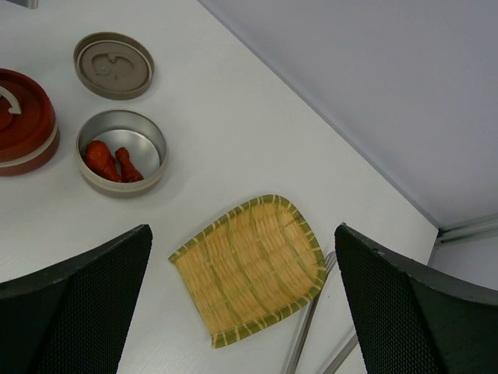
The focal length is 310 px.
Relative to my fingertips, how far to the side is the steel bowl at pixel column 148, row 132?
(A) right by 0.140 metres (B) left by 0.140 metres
(B)
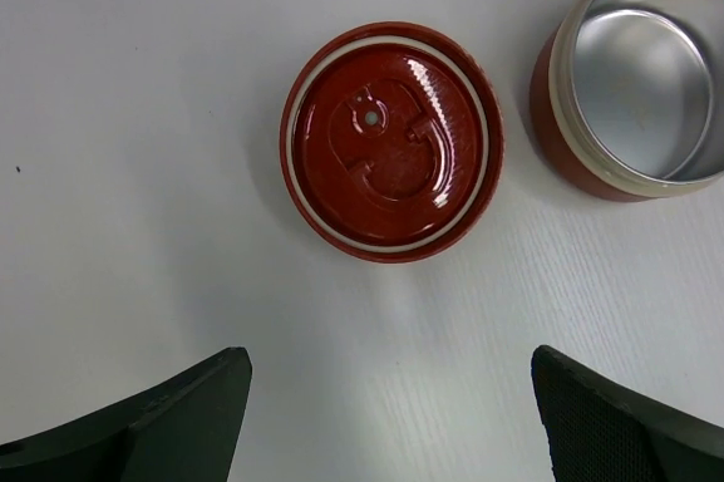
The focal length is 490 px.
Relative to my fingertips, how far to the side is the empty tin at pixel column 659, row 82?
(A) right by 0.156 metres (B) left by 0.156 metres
(A)
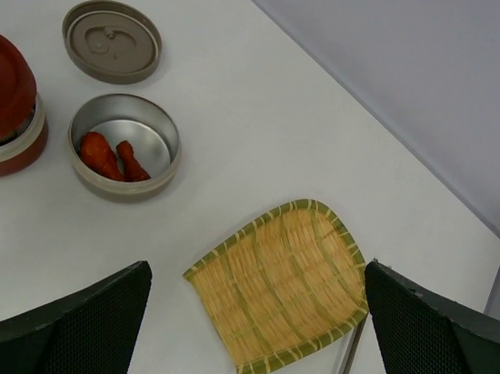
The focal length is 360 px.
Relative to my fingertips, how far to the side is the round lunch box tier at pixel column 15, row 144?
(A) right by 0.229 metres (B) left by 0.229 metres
(B)
